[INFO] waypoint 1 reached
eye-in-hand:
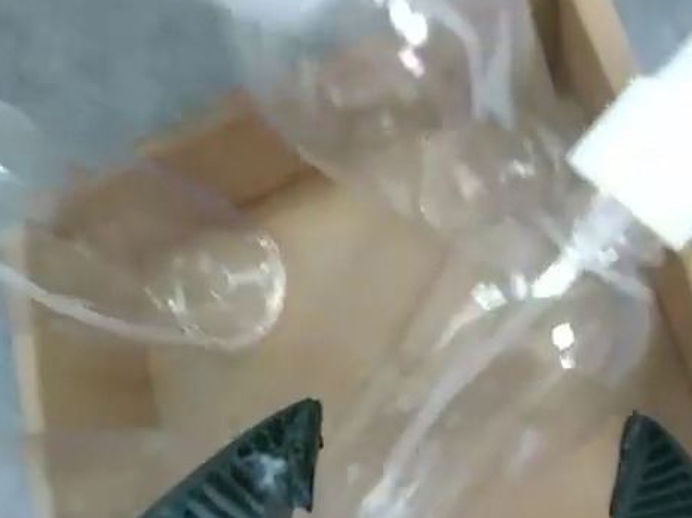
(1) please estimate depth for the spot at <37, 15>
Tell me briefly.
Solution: It's 25.9 cm away.
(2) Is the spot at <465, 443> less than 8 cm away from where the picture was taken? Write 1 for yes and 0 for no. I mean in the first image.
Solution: 0
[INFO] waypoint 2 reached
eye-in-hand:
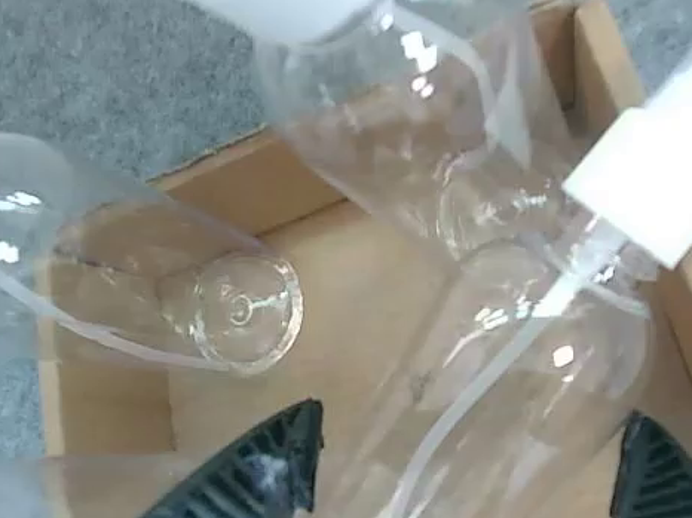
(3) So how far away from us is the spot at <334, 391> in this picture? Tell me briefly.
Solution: It's about 18.2 cm away.
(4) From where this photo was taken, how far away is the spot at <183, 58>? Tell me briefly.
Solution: The camera is 23.7 cm from the spot at <183, 58>.
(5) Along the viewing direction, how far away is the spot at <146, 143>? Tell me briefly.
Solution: I'd say 23.7 cm.
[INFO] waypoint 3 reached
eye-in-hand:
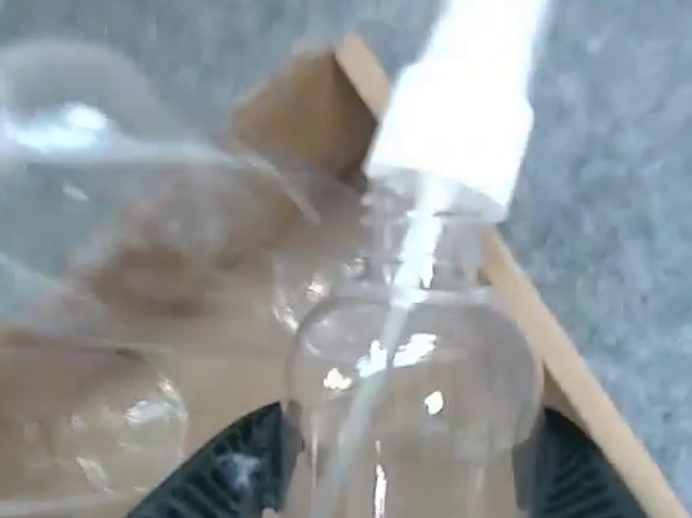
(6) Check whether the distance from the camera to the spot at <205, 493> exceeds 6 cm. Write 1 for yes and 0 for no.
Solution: 1
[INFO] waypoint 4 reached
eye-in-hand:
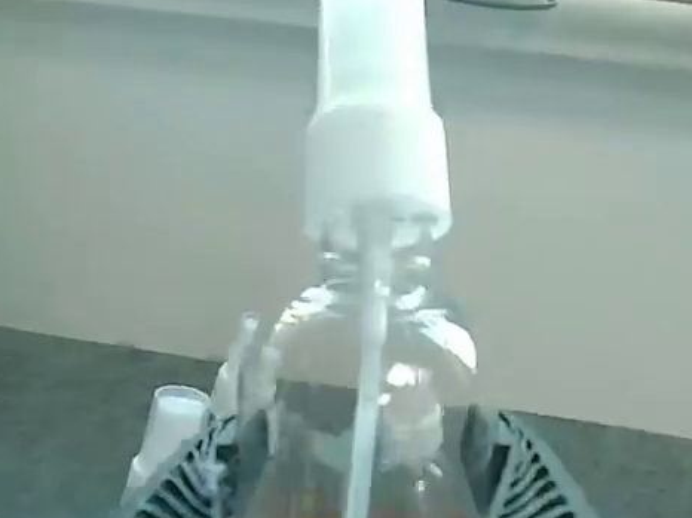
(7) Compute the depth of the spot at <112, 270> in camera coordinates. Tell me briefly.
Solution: I'd say 48.9 cm.
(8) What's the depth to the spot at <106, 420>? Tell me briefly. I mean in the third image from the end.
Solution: Roughly 17.7 cm from the viewpoint.
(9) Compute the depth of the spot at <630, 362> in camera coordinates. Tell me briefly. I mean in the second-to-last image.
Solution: Estimated at 14.1 cm.
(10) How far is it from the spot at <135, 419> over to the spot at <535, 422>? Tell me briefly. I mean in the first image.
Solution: Somewhere around 11.3 cm.
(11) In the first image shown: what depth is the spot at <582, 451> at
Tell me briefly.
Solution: Roughly 14.8 cm from the viewpoint.
